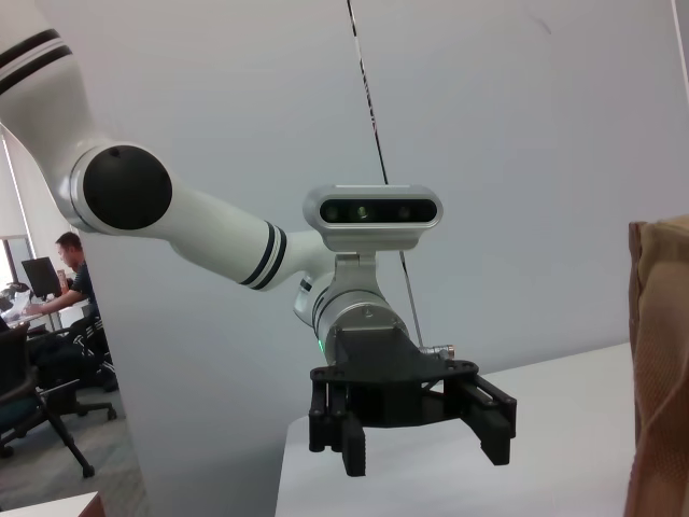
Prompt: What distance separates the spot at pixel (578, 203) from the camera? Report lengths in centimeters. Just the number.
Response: 88.5

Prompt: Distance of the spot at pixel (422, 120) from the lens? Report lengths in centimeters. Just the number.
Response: 85.9

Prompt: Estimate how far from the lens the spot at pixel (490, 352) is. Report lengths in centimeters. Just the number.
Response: 90.0

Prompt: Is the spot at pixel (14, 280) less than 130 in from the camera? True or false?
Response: False.

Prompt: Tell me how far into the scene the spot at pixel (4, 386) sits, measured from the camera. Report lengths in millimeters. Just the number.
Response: 3109

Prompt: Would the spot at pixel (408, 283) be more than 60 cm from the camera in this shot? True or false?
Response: True.

